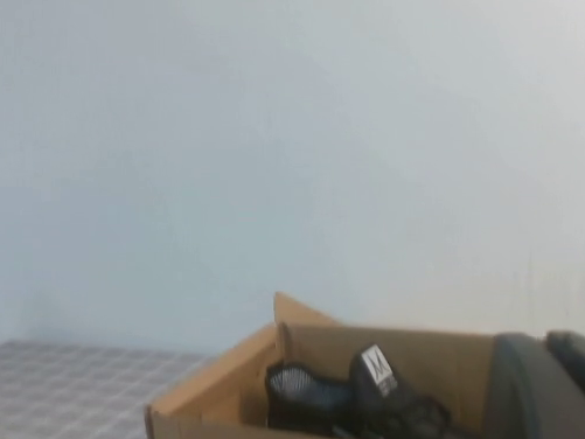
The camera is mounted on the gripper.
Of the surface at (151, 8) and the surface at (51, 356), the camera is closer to the surface at (151, 8).
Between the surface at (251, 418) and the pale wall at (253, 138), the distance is 34.9 cm.
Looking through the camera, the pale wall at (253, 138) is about 83.8 cm away.
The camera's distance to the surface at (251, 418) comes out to 62.4 cm.
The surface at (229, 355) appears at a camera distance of 63.5 cm.
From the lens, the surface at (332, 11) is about 76.1 cm away.
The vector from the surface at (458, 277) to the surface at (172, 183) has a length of 37.2 cm.
